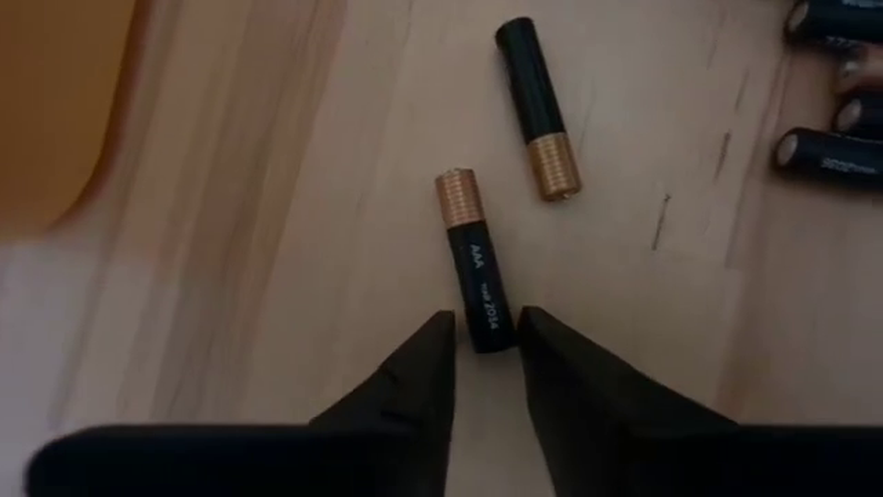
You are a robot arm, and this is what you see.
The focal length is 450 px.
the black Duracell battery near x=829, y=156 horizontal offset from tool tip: right 67 millimetres
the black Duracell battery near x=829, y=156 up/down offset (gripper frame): up 43 millimetres
